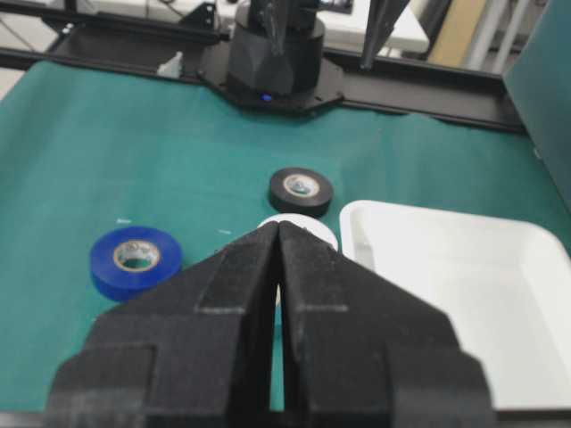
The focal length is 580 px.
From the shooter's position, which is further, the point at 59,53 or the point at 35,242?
the point at 59,53

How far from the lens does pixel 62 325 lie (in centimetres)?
44.5

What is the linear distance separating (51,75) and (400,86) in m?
0.510

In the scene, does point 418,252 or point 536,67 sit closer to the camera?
point 418,252

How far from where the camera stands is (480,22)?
2.489 metres

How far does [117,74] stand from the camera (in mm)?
768

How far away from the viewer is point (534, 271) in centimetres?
59.1

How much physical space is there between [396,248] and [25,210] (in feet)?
1.180

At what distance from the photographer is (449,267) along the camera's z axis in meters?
0.583

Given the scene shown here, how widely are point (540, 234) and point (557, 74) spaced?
1.007ft

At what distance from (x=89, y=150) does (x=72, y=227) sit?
128 mm

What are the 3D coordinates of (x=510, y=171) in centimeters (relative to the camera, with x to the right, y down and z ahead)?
(30.3, -6.6, 76.7)

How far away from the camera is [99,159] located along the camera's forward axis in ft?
2.026

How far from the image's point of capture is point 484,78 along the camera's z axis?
96.7 cm

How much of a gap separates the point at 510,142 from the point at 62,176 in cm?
60.7

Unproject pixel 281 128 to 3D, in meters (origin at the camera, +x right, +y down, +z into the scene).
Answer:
(0.000, -0.118, 0.739)

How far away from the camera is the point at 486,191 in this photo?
0.716 metres

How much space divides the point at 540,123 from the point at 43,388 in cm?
70.9

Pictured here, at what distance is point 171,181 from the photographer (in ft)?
2.004

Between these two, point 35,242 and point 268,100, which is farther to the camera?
point 268,100

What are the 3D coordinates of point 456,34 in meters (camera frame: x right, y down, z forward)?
(0.757, -0.812, 2.510)
